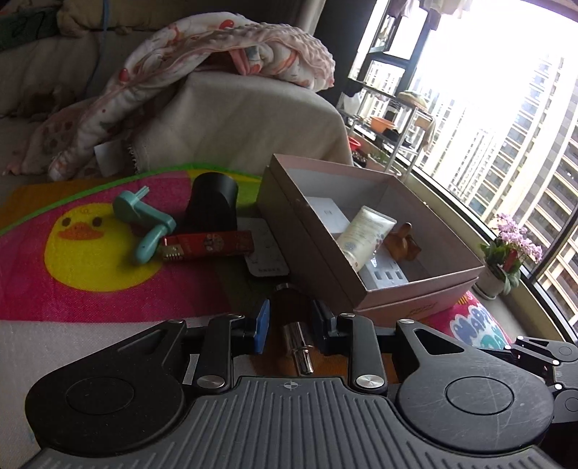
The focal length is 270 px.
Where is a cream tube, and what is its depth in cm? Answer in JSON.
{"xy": [370, 227], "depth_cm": 28.1}
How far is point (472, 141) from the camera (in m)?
1.859
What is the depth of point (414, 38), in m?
1.920
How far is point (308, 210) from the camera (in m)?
0.220
